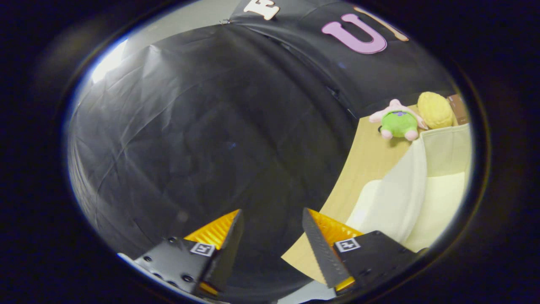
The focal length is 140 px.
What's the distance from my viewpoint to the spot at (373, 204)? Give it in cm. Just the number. 27.0
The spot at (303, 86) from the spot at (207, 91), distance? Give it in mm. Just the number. 475
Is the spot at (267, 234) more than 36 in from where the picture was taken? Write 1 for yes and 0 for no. 0
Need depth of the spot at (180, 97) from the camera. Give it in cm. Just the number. 37.1
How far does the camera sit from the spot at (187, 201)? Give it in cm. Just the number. 34.5
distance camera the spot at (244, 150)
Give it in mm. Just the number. 442
